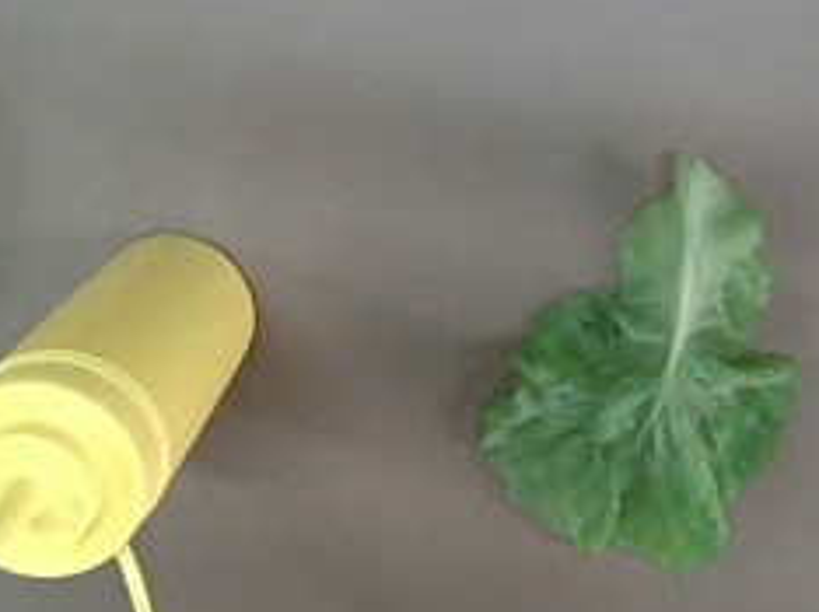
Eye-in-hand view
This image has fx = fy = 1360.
<question>Suppose a coordinate system puts the yellow squeeze bottle seen at (92, 414) at a lower x than the lettuce leaf. Toward which image side, right or left, does x increase?</question>
<answer>Right</answer>
<question>Does hugging the left side of the frame give less or more clearance from the yellow squeeze bottle seen at (92, 414) than hugging the right side?</question>
<answer>Less</answer>
<question>Would you be wrong to say the lettuce leaf is in neither the centre nor the right of the picture?</question>
<answer>Yes</answer>
